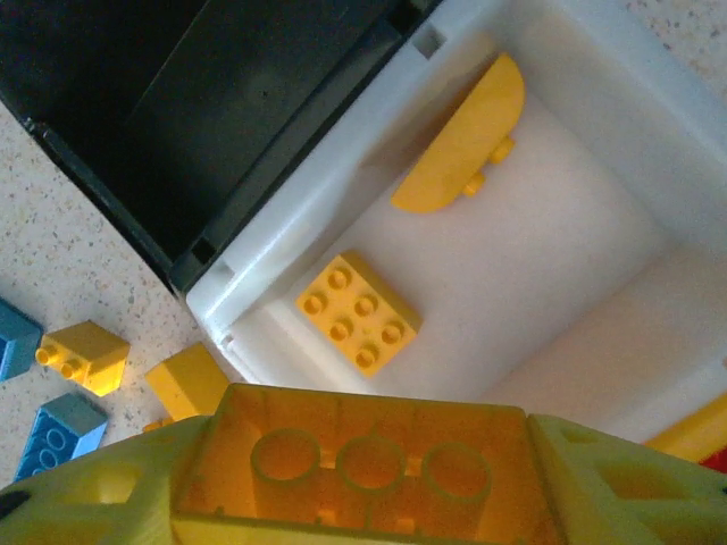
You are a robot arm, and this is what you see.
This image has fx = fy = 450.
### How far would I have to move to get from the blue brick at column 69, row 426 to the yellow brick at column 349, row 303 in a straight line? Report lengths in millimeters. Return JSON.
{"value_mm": 184}

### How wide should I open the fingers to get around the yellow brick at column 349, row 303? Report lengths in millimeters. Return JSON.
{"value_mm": 47}

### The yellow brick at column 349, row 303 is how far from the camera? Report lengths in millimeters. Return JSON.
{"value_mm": 192}

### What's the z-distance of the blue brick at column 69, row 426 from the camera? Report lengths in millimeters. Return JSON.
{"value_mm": 248}

